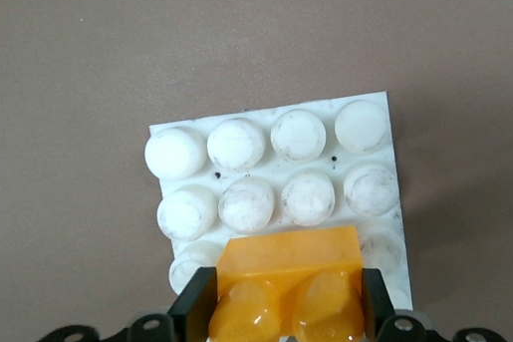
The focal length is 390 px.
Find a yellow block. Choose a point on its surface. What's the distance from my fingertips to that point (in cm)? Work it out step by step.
Where the fingertips would meet: pixel (288, 287), depth ≈ 16.4 cm
Yellow block: pixel (291, 283), depth ≈ 15.3 cm
Ahead = object depth − fingertip depth = 15.3 − 16.4 = -1.1 cm
Right of the fingertips ≈ 0.2 cm
Down from the fingertips ≈ -0.6 cm
Straight-line distance = √(ahead² + right² + down²) = √((-1.1)² + 0.2² + (-0.6)²) = 1.3 cm
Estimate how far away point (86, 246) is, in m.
0.22
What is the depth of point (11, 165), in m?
0.22
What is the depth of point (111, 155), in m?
0.21
